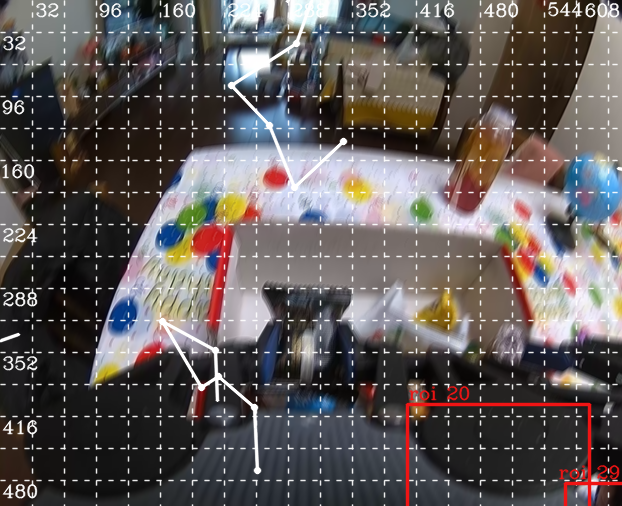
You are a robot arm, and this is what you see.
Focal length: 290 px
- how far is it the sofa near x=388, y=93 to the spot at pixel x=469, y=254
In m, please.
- approx 1.76 m
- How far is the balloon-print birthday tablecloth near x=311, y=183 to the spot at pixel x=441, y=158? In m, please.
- 1.82 m or so.
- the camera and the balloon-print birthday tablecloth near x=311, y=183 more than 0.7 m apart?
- nope
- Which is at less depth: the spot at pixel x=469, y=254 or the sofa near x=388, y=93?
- Going with the spot at pixel x=469, y=254.
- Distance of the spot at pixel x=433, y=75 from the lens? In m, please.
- The camera is 1.56 m from the spot at pixel x=433, y=75.
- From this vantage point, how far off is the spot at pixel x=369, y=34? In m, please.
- It's 2.07 m away.
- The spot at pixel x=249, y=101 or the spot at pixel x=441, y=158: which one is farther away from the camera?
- The spot at pixel x=249, y=101 is further away.
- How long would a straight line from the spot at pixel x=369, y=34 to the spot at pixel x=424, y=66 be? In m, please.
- approx 0.95 m
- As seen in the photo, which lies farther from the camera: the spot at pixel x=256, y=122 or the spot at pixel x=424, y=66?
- The spot at pixel x=256, y=122 sits farther back.
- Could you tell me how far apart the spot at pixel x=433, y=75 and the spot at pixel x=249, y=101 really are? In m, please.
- My estimate is 1.56 m.
